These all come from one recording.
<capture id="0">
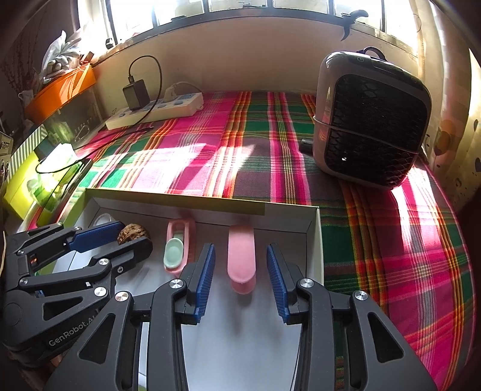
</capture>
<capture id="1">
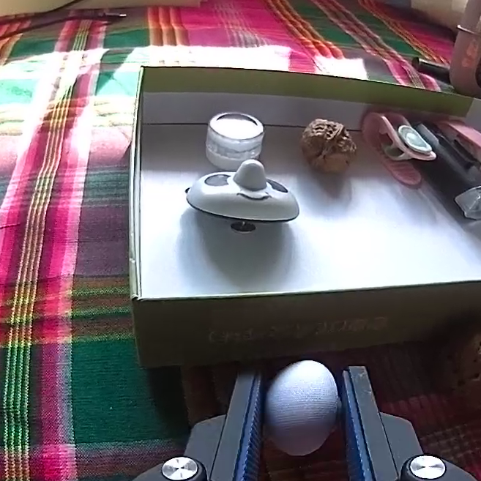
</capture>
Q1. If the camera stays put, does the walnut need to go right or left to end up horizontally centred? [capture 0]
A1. right

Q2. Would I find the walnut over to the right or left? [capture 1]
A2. right

